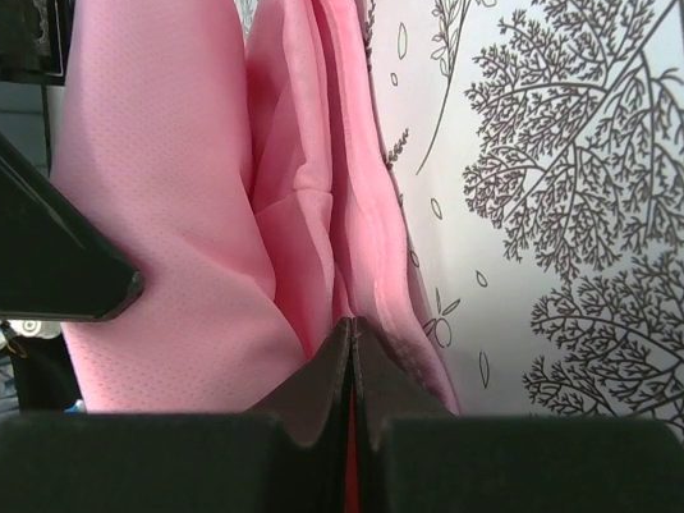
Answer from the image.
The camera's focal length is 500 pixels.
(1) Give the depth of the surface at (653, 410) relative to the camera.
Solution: Approx. 3 inches.
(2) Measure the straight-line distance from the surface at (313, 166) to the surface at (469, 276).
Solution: Approx. 2 inches.
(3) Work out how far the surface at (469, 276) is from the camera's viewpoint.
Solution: Approx. 4 inches.
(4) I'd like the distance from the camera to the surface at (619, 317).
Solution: Approx. 3 inches.
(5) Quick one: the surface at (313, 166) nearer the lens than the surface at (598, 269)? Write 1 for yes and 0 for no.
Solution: 0
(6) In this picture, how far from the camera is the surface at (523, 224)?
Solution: Approx. 4 inches.
